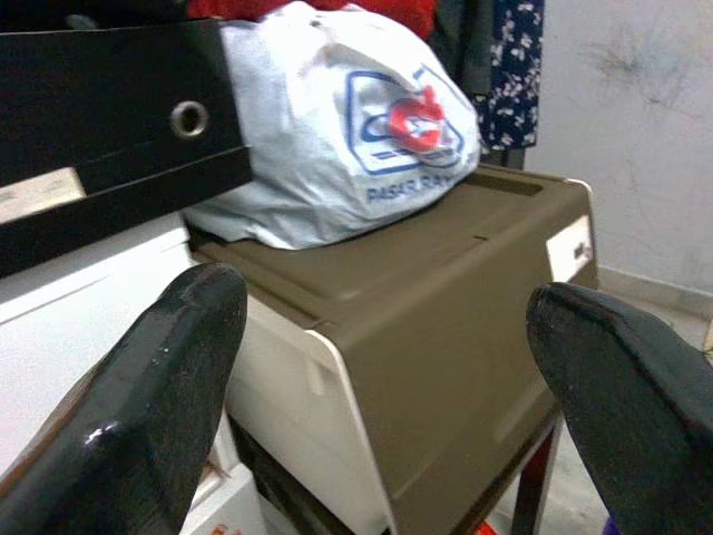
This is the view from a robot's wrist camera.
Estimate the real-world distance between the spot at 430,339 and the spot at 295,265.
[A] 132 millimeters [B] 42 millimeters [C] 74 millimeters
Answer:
[A] 132 millimeters
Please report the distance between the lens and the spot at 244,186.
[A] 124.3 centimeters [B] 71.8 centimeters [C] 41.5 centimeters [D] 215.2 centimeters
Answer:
[C] 41.5 centimeters
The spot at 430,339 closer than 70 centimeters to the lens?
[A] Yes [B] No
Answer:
[A] Yes
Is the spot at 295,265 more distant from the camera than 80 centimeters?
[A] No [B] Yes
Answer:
[A] No
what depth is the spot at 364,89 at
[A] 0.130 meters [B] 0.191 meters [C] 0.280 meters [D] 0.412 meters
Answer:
[D] 0.412 meters
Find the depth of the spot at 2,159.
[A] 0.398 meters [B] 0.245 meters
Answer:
[B] 0.245 meters
